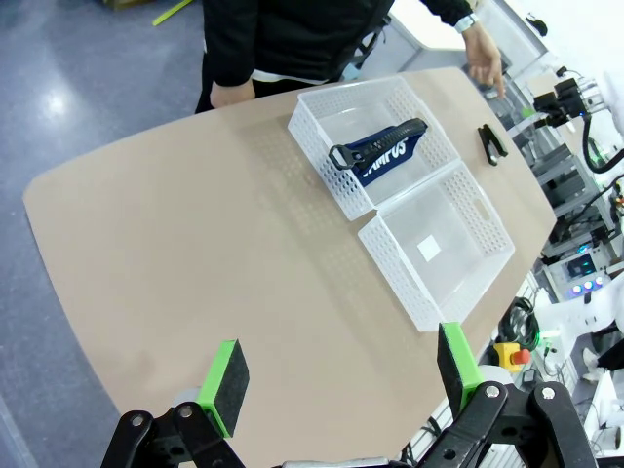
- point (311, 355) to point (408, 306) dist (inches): 7
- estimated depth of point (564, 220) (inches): 90
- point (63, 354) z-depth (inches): 39
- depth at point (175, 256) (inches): 17
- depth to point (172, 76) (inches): 63
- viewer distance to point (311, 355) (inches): 18
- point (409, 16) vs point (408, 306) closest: point (408, 306)
